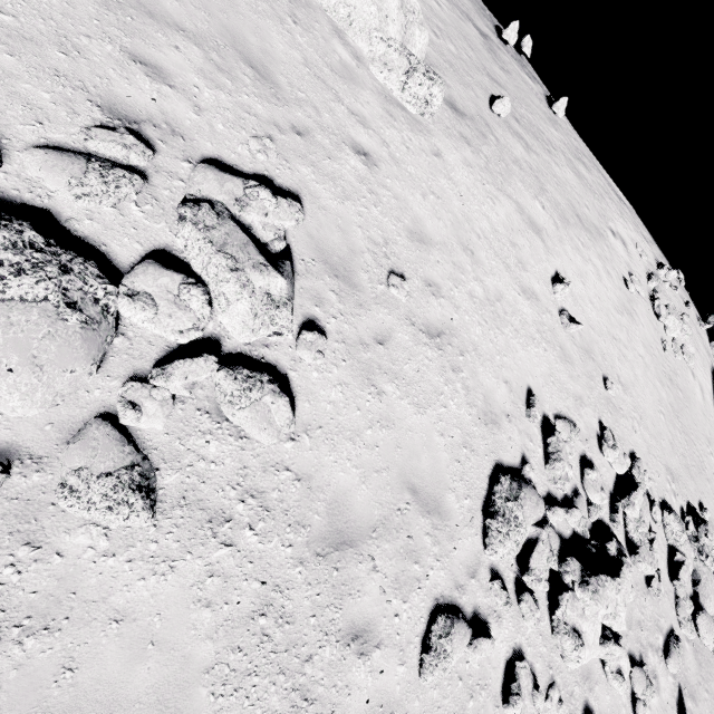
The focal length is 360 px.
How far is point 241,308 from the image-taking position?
447 cm

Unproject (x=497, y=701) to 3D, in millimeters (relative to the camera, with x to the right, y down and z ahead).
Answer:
(2151, 5287, 5484)

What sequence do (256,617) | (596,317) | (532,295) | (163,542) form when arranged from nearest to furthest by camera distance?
(163,542) < (256,617) < (532,295) < (596,317)

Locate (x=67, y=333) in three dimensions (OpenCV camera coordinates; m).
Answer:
(-2.78, -0.23, 3.43)

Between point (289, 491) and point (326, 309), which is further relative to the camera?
point (326, 309)

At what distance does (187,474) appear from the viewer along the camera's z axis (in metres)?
3.88

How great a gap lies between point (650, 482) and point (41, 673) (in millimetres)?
14079

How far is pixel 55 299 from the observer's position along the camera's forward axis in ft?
11.3

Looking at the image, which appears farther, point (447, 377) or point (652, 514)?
point (652, 514)

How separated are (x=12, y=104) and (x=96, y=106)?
0.85m

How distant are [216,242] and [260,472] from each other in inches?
113

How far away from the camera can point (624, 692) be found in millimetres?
7609

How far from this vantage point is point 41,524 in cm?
310

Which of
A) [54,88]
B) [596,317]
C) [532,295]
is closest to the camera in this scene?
[54,88]

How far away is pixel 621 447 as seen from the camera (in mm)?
10289

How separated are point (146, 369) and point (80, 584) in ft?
6.64

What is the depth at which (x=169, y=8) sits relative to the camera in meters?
5.73

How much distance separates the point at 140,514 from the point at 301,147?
6248 mm

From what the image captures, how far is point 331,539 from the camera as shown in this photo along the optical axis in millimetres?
4629

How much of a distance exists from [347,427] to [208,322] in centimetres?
241

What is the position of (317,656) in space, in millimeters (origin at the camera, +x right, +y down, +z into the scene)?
(-455, 3445, 4105)

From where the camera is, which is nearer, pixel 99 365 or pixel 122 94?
pixel 99 365

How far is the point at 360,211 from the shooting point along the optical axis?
692cm
